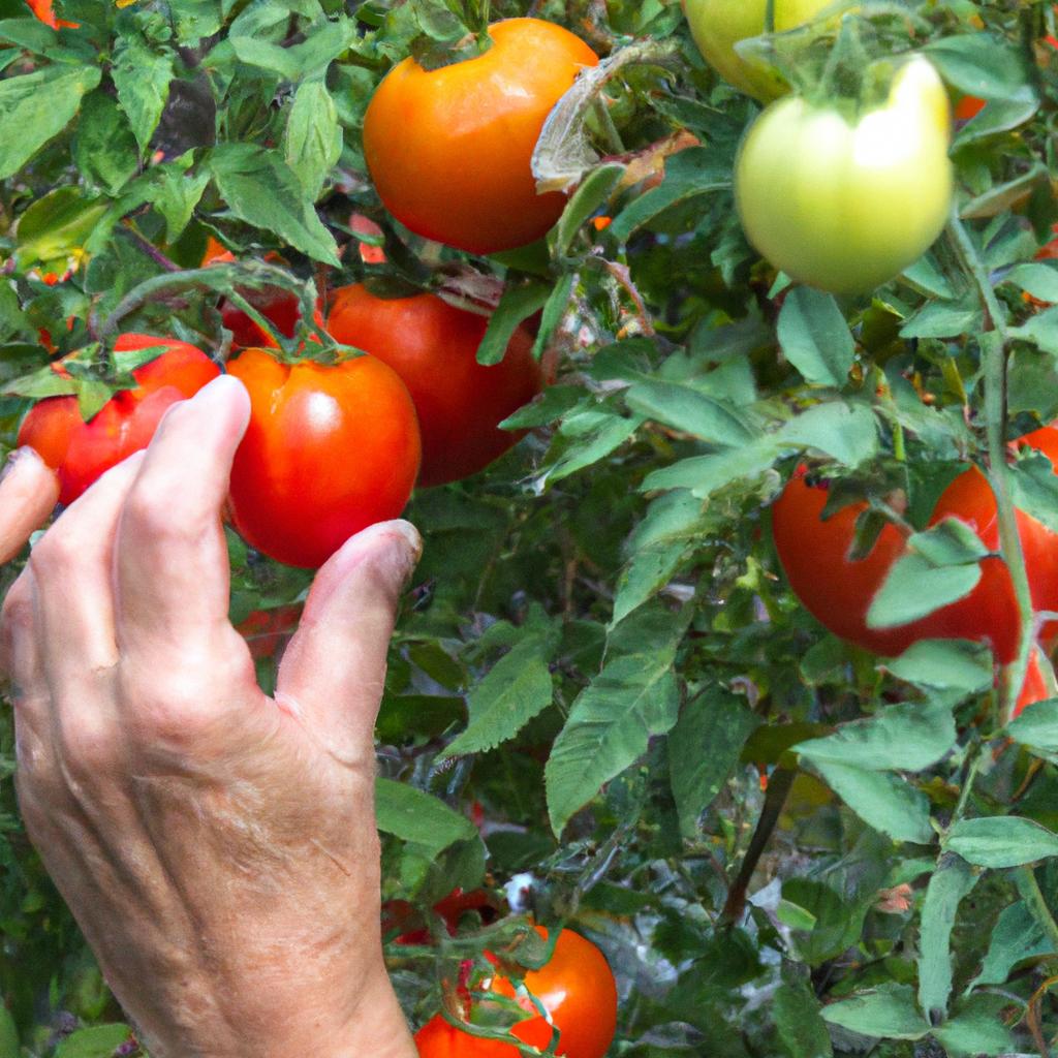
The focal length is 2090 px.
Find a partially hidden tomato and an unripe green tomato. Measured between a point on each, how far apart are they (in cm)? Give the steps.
Partially hidden tomato: at (472, 136), depth ≈ 70.3 cm
Unripe green tomato: at (848, 184), depth ≈ 57.4 cm
Difference across the image ≈ 11.3 cm
Depth difference = 70.3 - 57.4 = 12.9 cm
Straight-line distance = √(difference across the image² + depth difference²) = √(11.3² + 12.9²) = 17.1 cm
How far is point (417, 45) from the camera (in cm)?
71.3
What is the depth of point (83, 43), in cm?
72.7
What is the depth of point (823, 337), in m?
0.633
